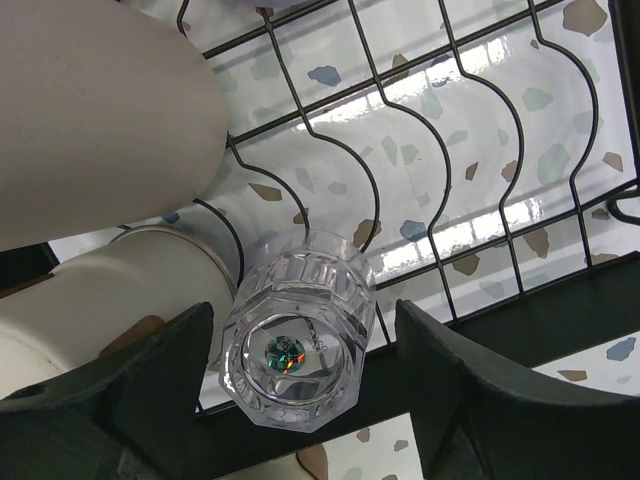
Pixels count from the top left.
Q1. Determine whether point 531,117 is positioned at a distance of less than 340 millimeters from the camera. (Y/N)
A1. Y.

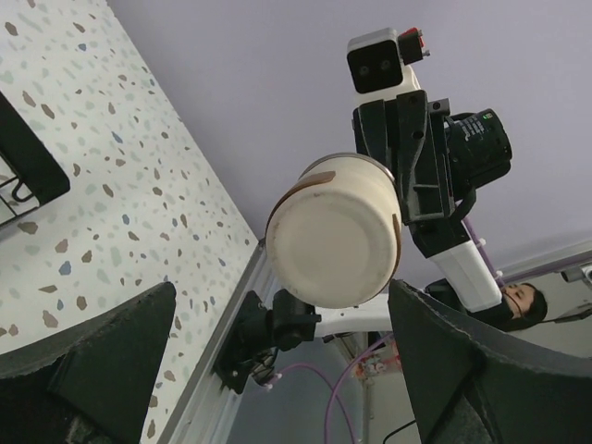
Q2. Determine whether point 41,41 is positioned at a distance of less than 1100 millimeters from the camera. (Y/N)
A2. Y.

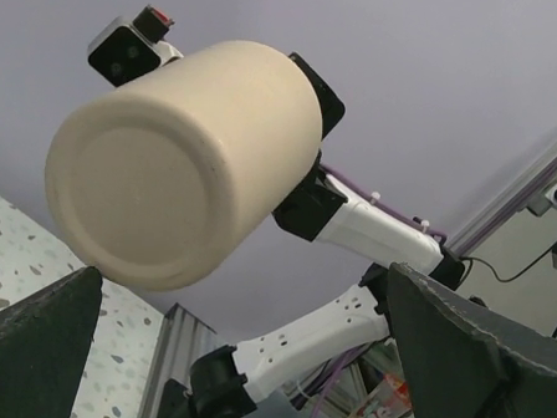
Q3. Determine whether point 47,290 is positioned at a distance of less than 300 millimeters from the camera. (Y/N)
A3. Y.

